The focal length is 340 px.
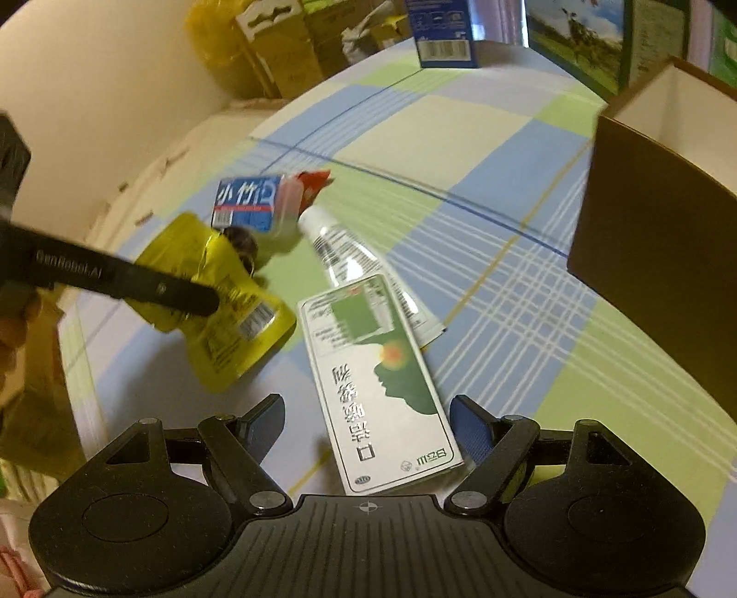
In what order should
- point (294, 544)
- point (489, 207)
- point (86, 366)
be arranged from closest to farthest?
1. point (294, 544)
2. point (489, 207)
3. point (86, 366)

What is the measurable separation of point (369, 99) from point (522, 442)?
469 mm

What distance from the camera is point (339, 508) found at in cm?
5.6

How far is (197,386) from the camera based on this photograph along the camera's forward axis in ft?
0.77

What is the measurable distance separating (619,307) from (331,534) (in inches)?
8.56

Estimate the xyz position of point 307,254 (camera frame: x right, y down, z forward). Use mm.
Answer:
(-48, -53, 275)

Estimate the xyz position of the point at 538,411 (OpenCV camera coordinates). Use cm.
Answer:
(9.4, 5.1, 16.9)

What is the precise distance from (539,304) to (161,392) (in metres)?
0.29

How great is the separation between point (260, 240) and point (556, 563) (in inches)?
12.17

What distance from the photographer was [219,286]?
0.688ft

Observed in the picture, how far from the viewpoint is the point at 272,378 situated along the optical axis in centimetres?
22.2

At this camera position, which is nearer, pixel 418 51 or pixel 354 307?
pixel 354 307

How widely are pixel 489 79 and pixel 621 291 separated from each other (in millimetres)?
375

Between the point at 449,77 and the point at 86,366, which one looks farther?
the point at 449,77

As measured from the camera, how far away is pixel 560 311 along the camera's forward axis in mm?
195

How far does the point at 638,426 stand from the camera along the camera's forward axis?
145 mm

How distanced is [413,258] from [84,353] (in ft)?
1.21

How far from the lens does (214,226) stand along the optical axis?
286mm

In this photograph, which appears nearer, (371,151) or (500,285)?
(500,285)

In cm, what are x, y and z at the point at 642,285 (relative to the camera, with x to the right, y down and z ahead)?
(15.8, -1.9, 15.1)

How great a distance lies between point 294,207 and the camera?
275 mm

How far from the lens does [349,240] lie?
0.796 feet

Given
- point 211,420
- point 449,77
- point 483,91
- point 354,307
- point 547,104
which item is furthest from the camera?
point 449,77
